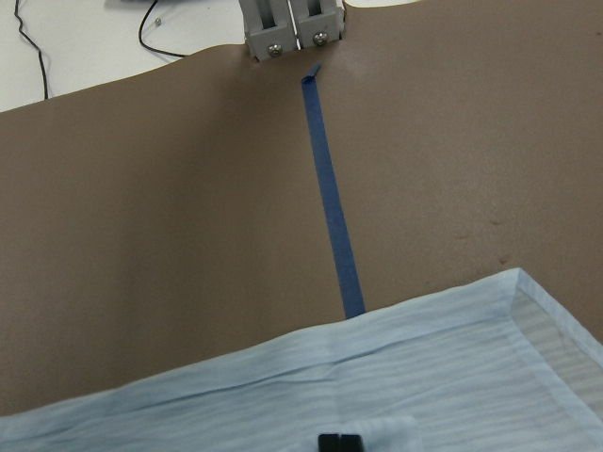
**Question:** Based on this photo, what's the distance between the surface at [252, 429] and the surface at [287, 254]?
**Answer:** 0.087 meters

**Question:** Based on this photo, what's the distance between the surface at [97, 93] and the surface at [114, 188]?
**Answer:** 0.105 meters

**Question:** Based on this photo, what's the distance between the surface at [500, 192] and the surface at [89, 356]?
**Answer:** 0.233 meters

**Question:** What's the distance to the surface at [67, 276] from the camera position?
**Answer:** 0.257 meters

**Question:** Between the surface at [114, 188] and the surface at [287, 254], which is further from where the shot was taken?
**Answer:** The surface at [114, 188]

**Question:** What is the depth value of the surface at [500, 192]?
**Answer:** 0.230 meters

